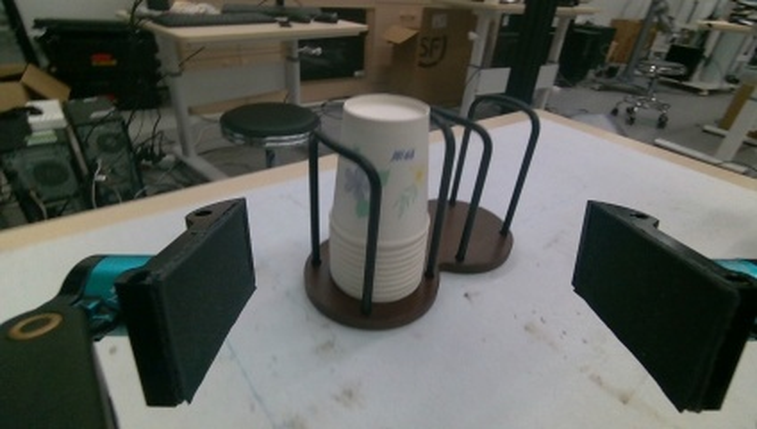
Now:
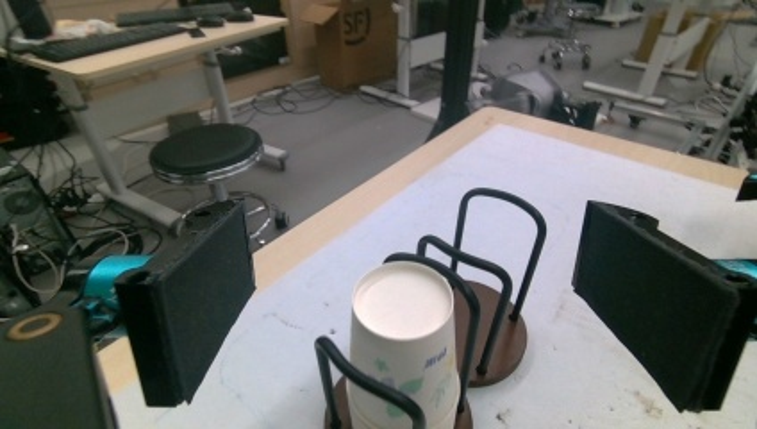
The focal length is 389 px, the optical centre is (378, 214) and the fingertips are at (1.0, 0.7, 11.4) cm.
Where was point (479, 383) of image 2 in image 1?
[455, 267]
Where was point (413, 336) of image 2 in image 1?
[385, 118]
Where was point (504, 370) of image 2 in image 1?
[482, 264]
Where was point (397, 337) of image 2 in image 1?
[372, 117]
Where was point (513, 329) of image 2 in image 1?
[502, 243]
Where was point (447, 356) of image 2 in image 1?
[413, 161]
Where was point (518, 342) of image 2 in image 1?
[504, 252]
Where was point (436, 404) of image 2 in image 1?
[399, 214]
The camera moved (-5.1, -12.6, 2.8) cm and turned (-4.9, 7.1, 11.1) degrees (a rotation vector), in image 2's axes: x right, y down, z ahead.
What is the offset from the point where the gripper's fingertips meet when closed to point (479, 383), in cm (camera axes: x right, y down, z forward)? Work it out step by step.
In image 1: (455, 267)
Lens distortion: small
With the camera's turn undone = (455, 267) rotated by (4.9, -7.1, -11.1) degrees = (411, 222)
Disparity in y = 222 - 383 = -161 px
Pixels from centre = 222 - 214 = 8 px
Depth = (focal length * move down - pixels from centre * move ahead) / disparity = (389 * (-12.6) - 8 * 2.8) / (-161) = (-4901.4 - 22.4) / (-161) = -4923.8 / (-161) = 30.6 cm
Right of the camera = (x - centre x) * depth / focal length = (479 - 378) * 30.6 / 389 = 7.9 cm
Down from the camera = (y - centre y) * depth / focal length = (383 - 214) * 30.6 / 389 = 13.3 cm
From the fingertips = (right, down, depth) - fingertips = (7.9, 13.3, 30.6) - (1.0, 0.7, 11.4) = (6.9, 12.6, 19.2) cm
If I closed now, would that point be between the fingertips? no
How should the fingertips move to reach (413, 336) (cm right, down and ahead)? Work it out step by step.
In image 1: (385, 118)
Lens distortion: small
With the camera's turn undone = (385, 118) rotated by (4.9, -7.1, -11.1) degrees = (314, 86)
Disparity in y = 86 - 336 = -250 px
Pixels from centre = 86 - 214 = -128 px
Depth = (focal length * move down - pixels from centre * move ahead) / disparity = (389 * (-12.6) - (-128) * 2.8) / (-250) = (-4901.4 - (-358.4)) / (-250) = -4543 / (-250) = 18.2 cm
Right of the camera = (x - centre x) * depth / focal length = (413 - 378) * 18.2 / 389 = 1.6 cm
Down from the camera = (y - centre y) * depth / focal length = (336 - 214) * 18.2 / 389 = 5.7 cm
From the fingertips = (right, down, depth) - fingertips = (1.6, 5.7, 18.2) - (1.0, 0.7, 11.4) = (0.6, 5.0, 6.8) cm
If I closed now, would that point be between the fingertips? no
